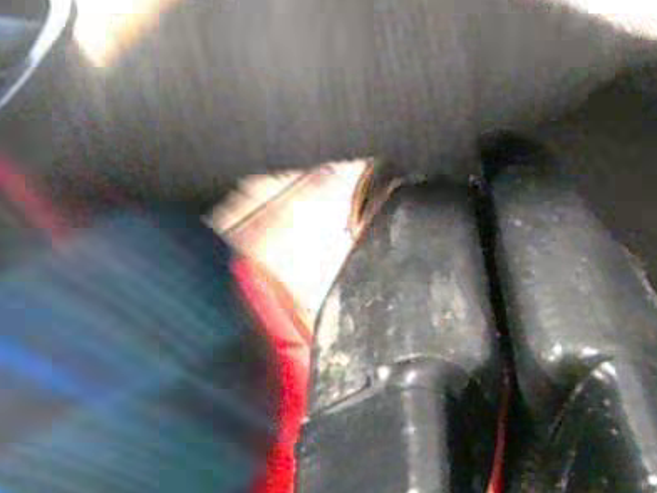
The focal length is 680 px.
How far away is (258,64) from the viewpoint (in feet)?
0.232

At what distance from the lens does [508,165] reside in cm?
7.1

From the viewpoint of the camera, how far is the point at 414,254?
62mm

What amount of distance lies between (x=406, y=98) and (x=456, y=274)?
0.065 ft

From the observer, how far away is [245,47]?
0.233 feet

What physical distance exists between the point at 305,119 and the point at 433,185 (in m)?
0.015

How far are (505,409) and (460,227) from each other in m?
0.017

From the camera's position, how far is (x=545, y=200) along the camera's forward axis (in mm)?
66

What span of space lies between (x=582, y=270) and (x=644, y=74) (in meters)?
0.030

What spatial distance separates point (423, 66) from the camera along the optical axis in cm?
6.8

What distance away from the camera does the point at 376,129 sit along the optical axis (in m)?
0.069

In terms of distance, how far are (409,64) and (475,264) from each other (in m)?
0.022

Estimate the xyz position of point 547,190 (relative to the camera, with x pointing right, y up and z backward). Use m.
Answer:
(0.022, 0.006, -0.068)

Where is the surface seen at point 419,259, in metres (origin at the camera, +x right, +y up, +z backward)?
(0.008, -0.001, -0.062)

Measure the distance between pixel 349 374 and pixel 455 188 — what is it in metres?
0.024

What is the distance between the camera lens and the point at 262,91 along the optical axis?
0.071 metres

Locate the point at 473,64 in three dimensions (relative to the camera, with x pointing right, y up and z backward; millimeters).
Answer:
(15, 19, -68)

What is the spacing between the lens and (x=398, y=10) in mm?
70
